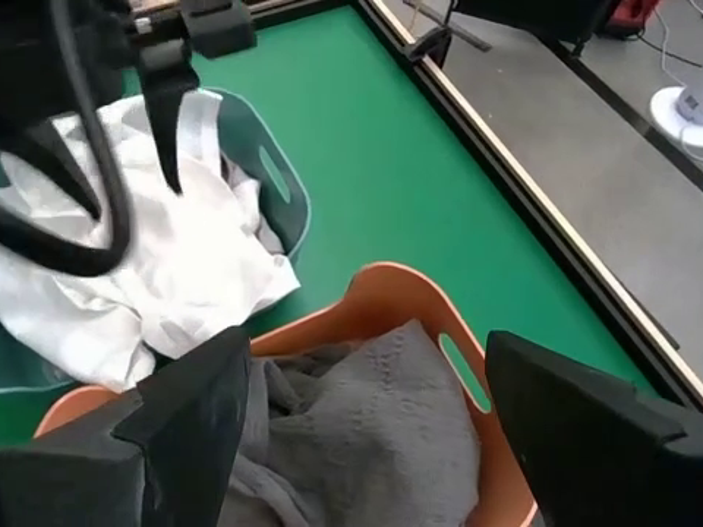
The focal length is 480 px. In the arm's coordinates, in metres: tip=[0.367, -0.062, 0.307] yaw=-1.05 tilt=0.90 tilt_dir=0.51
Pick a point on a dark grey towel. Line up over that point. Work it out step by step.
Dark grey towel: at (358, 458)
Going straight down, the gripper lands at: (338, 472)
Error right in the picture ≈ 0.011 m
Error up in the picture ≈ 0.007 m
Picture right, in the arm's axes = (cos(yaw), sin(yaw)) = (cos(-1.05), sin(-1.05)) = (0.498, -0.867)
Picture up, in the arm's axes = (-sin(yaw), cos(yaw)) = (0.867, 0.498)
Move = error right × picture right + error up × picture up = 0.011 × (0.498, -0.867) + 0.007 × (0.867, 0.498) = (0.012, -0.006) m
New position = tip + move = (0.367, -0.062) + (0.012, -0.006) = (0.379, -0.068) m
Length of the move = √(0.012² + (-0.006)²) = 0.013 m
Lined up to begin with (within 0.02 m)? 0.013 < 0.02, so yes
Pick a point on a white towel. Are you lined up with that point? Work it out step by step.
White towel: at (198, 277)
Going straight down, the gripper lands at: (338, 472)
Error right in the picture ≈ -0.107 m
Error up in the picture ≈ 0.139 m
Picture right, in the arm's axes = (cos(yaw), sin(yaw)) = (cos(-1.05), sin(-1.05)) = (0.498, -0.867)
Picture up, in the arm's axes = (-sin(yaw), cos(yaw)) = (0.867, 0.498)
Move = error right × picture right + error up × picture up = -0.107 × (0.498, -0.867) + 0.139 × (0.867, 0.498) = (0.067, 0.162) m
New position = tip + move = (0.367, -0.062) + (0.067, 0.162) = (0.434, 0.100) m
Length of the move = √(0.067² + 0.162²) = 0.175 m
Lined up (within 0.02 m)? 0.175 ≥ 0.02, so no
